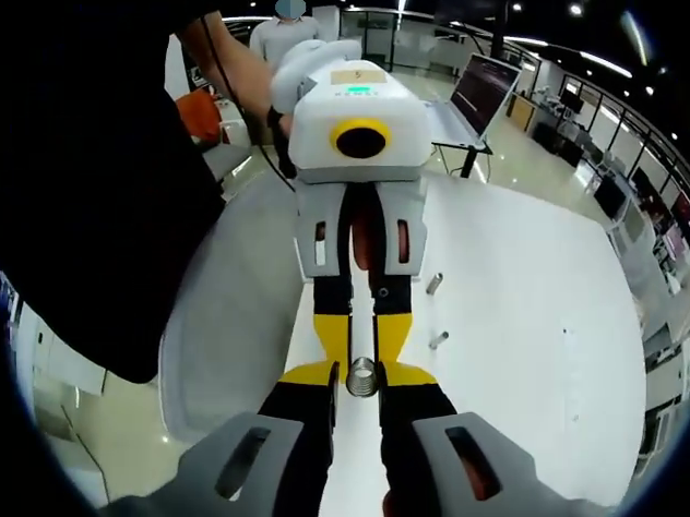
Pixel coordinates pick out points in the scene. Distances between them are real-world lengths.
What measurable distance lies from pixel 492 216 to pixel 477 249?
0.495 ft

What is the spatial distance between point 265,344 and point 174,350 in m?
0.175

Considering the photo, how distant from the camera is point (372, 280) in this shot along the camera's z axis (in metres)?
0.143

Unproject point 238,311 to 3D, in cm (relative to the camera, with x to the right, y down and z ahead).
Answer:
(-16.8, 8.2, 33.0)

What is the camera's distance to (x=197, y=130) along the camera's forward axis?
1183 mm

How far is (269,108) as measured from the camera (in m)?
0.200

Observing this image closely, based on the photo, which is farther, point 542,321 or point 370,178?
point 542,321

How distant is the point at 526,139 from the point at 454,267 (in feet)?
14.888

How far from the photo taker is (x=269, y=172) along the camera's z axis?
367 millimetres

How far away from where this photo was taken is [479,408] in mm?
269

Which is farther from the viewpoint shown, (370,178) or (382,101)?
(370,178)

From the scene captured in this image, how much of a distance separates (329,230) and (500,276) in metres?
0.443

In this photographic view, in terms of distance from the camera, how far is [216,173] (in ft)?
3.827

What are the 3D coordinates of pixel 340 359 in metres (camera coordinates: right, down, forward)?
(-0.003, 0.059, 0.127)

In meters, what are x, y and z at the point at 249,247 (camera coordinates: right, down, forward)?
(-0.154, -0.019, 0.351)

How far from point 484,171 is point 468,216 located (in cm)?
204.5

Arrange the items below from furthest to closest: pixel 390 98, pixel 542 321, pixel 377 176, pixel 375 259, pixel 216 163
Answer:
pixel 216 163, pixel 542 321, pixel 375 259, pixel 377 176, pixel 390 98

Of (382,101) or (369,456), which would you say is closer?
(382,101)

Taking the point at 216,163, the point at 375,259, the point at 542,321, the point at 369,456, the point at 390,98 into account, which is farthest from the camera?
the point at 216,163

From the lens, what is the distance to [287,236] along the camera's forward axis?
0.417 m

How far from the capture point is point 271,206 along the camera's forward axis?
380mm

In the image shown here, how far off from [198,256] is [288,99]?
0.256 metres

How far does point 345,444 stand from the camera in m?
0.254
